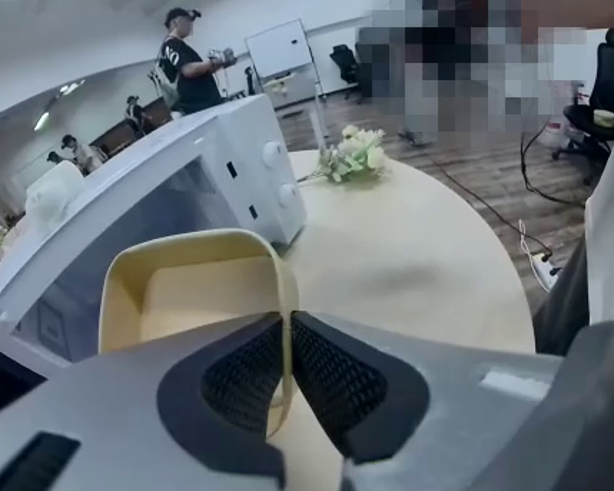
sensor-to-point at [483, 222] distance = 0.329 m
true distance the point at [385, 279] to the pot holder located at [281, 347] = not in frame
